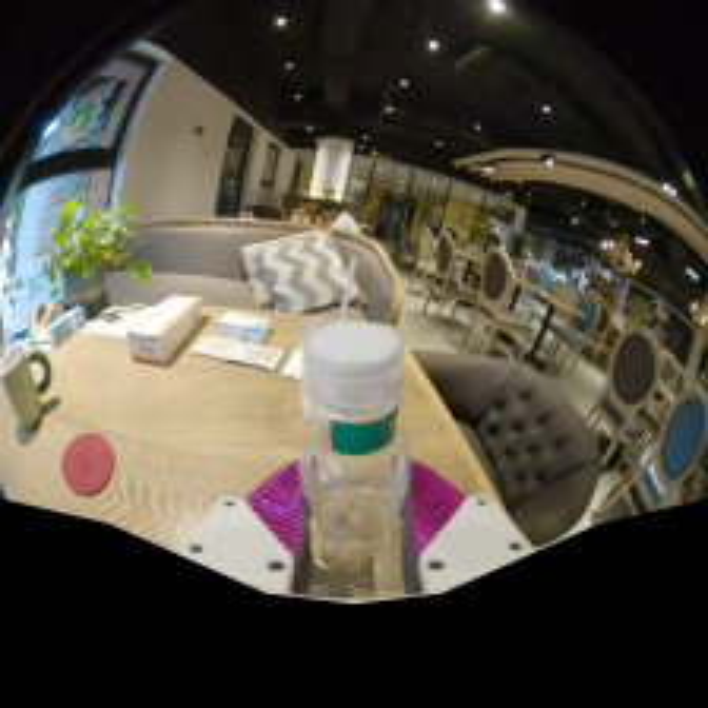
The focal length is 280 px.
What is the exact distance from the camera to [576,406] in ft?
6.362

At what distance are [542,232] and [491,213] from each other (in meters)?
1.468

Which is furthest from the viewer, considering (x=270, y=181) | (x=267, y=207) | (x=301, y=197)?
(x=270, y=181)

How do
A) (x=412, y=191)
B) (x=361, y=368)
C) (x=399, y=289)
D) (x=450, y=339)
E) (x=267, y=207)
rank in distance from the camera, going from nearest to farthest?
1. (x=361, y=368)
2. (x=399, y=289)
3. (x=450, y=339)
4. (x=267, y=207)
5. (x=412, y=191)

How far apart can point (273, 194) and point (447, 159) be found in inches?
153.97

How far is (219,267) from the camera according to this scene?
131.7 centimetres

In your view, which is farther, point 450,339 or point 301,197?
point 301,197

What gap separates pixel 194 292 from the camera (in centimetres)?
110.9

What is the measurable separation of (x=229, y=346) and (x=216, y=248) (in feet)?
3.805

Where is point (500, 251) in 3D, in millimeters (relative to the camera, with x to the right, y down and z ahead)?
(1193, -829, 1914)

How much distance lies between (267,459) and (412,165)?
6335 millimetres

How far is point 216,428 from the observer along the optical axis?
275 millimetres

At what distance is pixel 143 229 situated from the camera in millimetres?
1151

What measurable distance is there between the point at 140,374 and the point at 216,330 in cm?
16.4

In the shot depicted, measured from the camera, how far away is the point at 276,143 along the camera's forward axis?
4.240 meters

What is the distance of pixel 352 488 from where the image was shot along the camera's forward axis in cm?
9.9

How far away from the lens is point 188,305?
416 mm

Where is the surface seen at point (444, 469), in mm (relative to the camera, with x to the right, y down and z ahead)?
(104, 135, 289)

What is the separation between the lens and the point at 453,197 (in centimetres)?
532.1

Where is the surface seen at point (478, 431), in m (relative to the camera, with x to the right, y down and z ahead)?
(0.374, 0.236, 0.749)

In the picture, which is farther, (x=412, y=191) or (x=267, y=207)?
(x=412, y=191)

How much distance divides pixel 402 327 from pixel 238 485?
2.511 meters

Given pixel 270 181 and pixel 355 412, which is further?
pixel 270 181
